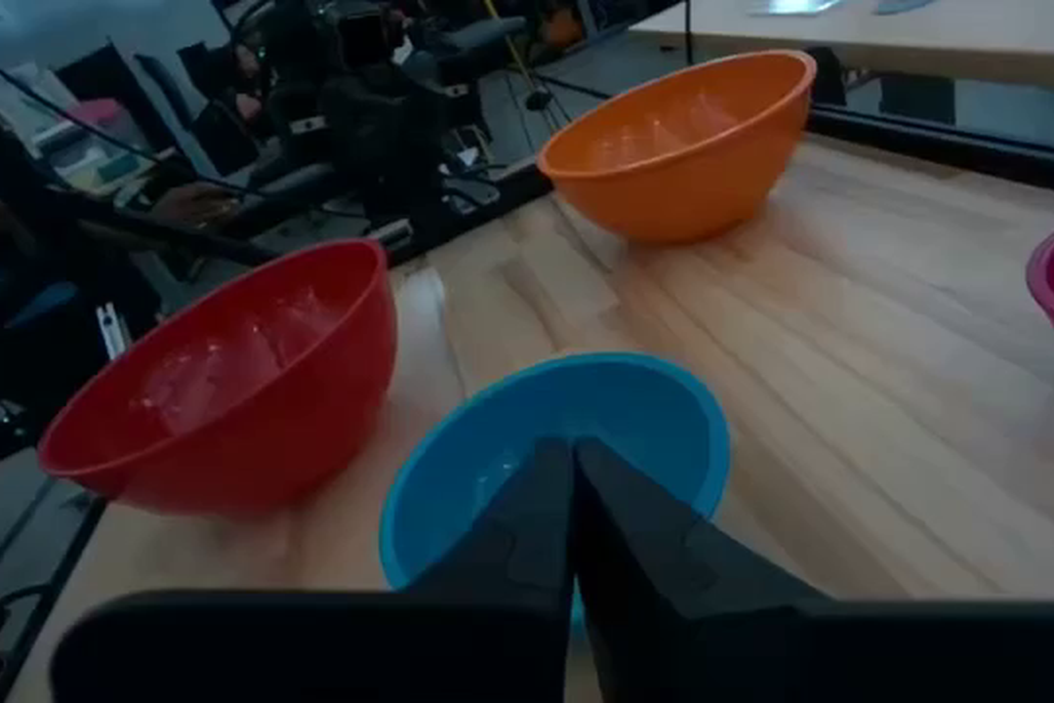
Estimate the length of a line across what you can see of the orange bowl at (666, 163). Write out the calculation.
Physical size: about 18.2 cm
Opposite edges: (566, 200), (806, 112)
Size in the image = sqrt((806 - 566)^2 + (200 - 112)^2) = 256 px
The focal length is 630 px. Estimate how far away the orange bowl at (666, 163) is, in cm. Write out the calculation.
Distance from the camera = focal length * physical size / size in the image = 630 * 18.2 / 256 = 44.8 cm
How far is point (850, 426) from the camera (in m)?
0.302
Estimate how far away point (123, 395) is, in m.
0.477
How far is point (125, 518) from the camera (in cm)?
51.2
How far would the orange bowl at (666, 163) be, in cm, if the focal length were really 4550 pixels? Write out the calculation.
Distance from the camera = focal length * physical size / size in the image = 4550 * 18.2 / 256 = 323.5 cm
